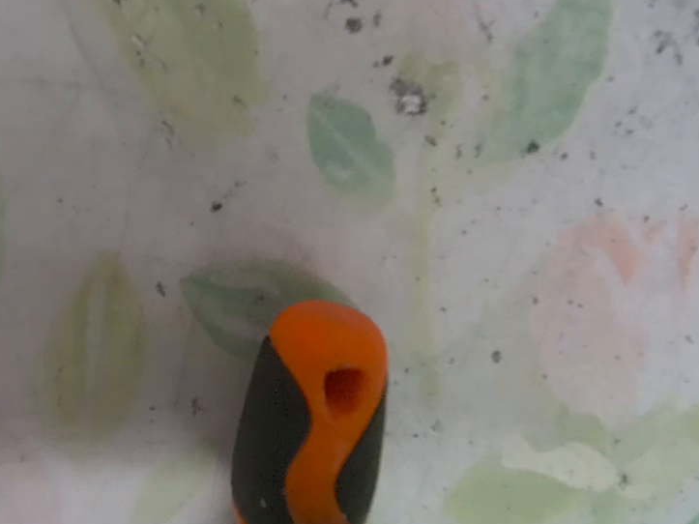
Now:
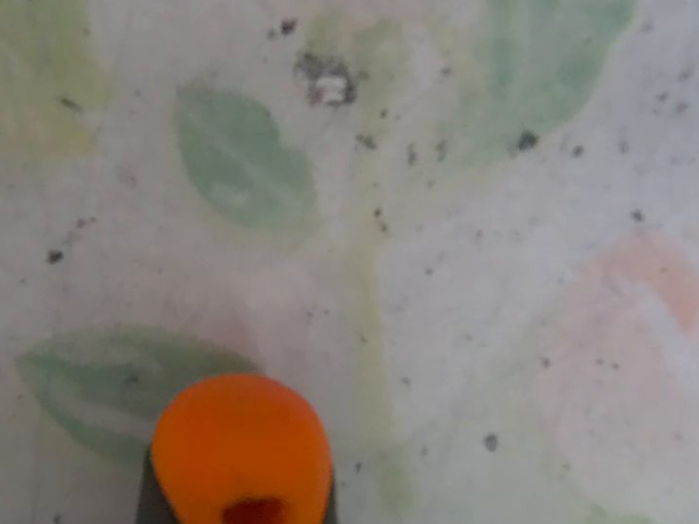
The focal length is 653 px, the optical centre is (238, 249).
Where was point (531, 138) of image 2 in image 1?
[535, 146]
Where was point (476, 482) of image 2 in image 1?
[485, 385]
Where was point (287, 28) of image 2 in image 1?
[386, 61]
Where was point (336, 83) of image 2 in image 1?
[415, 100]
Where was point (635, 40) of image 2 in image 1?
[603, 86]
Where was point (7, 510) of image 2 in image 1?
[159, 393]
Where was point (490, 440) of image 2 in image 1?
[496, 355]
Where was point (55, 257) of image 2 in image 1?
[216, 207]
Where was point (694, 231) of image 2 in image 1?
[634, 215]
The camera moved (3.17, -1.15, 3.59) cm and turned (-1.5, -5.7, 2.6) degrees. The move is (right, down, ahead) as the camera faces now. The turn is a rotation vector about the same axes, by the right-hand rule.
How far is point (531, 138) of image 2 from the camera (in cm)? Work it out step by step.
Same point in image 1: (535, 146)
Lens distortion: small, but non-square pixels can throw off triangulation
Depth by eye: about 8.5 cm
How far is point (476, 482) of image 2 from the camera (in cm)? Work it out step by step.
Same point in image 1: (485, 385)
Lens distortion: small, but non-square pixels can throw off triangulation
Depth by eye: about 9.6 cm
